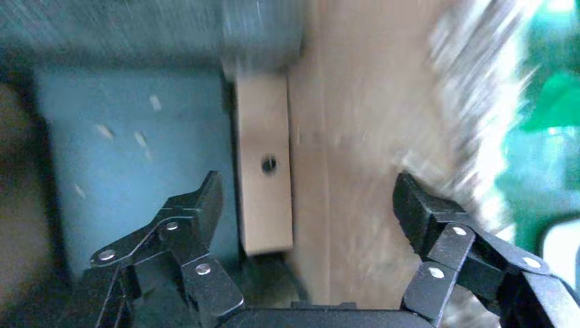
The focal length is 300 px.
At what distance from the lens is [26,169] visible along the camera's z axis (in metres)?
0.27

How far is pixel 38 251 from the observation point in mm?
287

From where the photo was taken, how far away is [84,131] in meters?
0.29

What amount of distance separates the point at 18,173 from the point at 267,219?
0.765 ft

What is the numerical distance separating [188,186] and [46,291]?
0.17 meters

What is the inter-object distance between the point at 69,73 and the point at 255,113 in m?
0.17

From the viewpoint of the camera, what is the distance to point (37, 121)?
10.86 inches

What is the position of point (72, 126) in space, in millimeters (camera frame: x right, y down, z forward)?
(-210, -39, 283)

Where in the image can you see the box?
[266, 171]

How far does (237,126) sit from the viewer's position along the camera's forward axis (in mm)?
306

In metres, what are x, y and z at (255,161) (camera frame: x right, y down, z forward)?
(-0.038, -0.006, 0.309)

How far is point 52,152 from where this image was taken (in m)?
0.28

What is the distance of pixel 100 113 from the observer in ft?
0.94

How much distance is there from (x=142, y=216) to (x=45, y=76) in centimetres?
15.6

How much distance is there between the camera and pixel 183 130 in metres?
0.31
